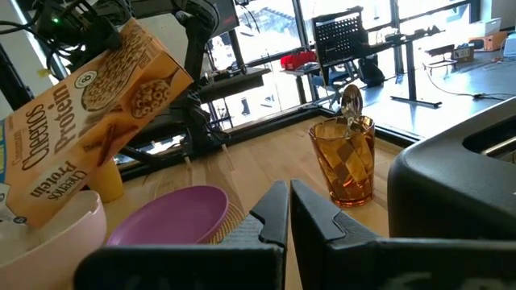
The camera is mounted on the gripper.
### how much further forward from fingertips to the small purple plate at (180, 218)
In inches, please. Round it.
Measured along the approach axis, the fingertips are short of the small purple plate at (180, 218) by 11 in.

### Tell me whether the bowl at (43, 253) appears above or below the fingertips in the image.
The bowl at (43, 253) appears below the fingertips in the image.

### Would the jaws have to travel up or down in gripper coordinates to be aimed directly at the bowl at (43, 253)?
For pointing at the bowl at (43, 253), the required vertical shift in the gripper's frame is down.

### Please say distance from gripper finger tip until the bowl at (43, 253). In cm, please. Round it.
The distance separating the bowl at (43, 253) from the fingertips is 36 cm.

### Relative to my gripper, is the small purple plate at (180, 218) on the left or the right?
Compared with the jaws, the small purple plate at (180, 218) is off to the left.

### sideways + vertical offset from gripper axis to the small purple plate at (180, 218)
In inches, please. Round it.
The in-plane displacement from the gripper axis to the small purple plate at (180, 218) amounts to 6 in left and 9 in down.

